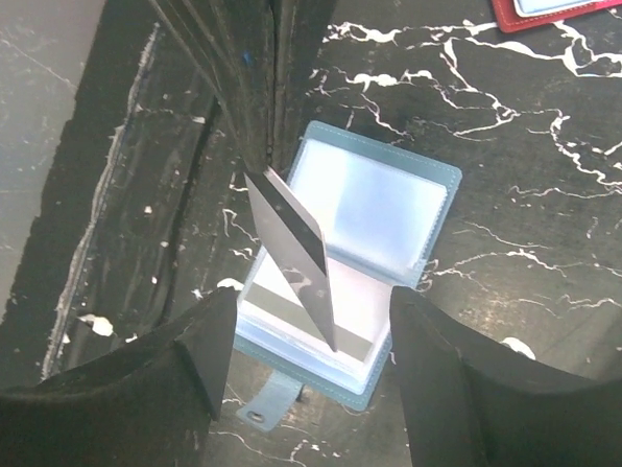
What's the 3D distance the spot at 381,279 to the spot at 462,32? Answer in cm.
17.5 cm.
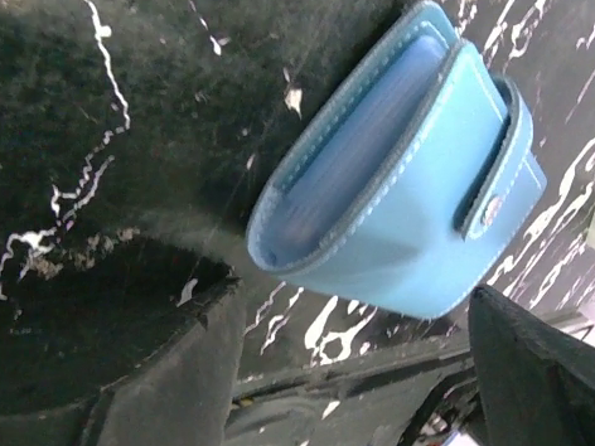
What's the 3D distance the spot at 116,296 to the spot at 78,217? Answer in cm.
2.6 cm.
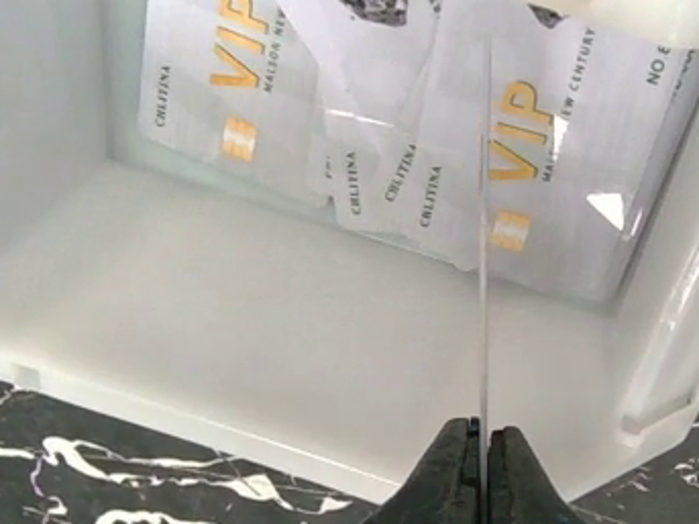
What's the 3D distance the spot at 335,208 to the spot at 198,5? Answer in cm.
5.9 cm.
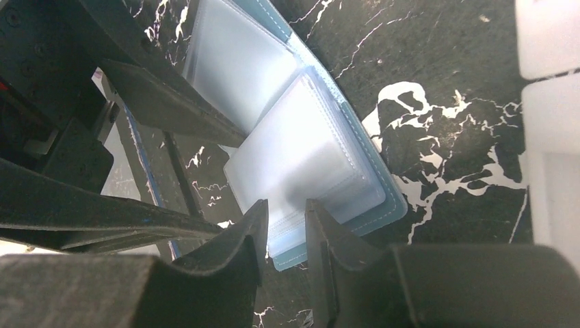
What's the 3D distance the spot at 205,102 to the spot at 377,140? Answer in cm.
10.0 cm.
